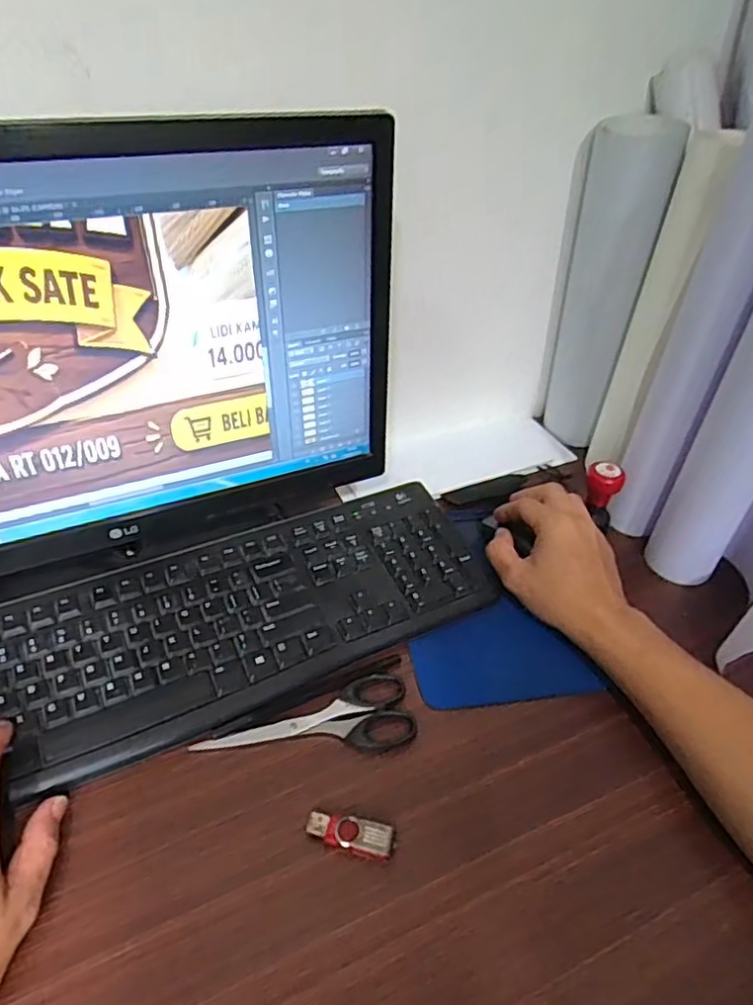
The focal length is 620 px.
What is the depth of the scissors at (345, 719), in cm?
43.5
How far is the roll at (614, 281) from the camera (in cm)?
63.1
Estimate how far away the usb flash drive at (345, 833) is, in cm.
38.0
